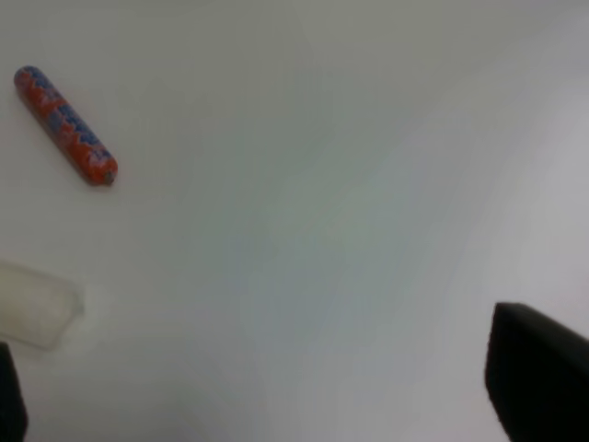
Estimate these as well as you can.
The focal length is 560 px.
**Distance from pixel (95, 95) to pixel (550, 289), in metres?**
about 0.441 m

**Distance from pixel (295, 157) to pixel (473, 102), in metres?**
about 0.183 m

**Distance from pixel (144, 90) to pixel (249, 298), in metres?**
about 0.256 m

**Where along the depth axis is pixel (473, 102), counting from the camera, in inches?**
about 21.4 in

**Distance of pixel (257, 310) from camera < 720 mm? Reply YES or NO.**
YES

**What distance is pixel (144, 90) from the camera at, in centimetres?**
about 55.4 cm

